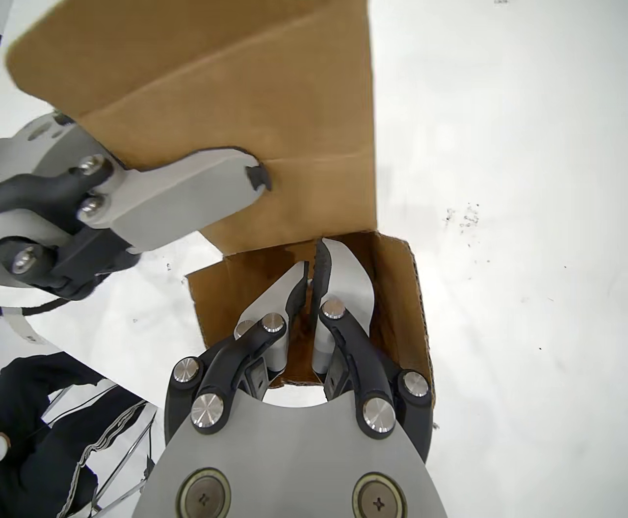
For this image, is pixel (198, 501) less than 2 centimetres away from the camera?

no

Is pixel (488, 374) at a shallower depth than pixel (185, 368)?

no

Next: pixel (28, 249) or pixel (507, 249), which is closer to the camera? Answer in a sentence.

Between pixel (28, 249) and pixel (507, 249), the lens is nearest to pixel (28, 249).

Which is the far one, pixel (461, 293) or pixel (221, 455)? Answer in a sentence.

Comparing pixel (221, 455) and pixel (461, 293), the more distant object is pixel (461, 293).

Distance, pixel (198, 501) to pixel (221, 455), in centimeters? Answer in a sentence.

Between pixel (198, 501) and pixel (221, 455), the distance is 0.9 centimetres.

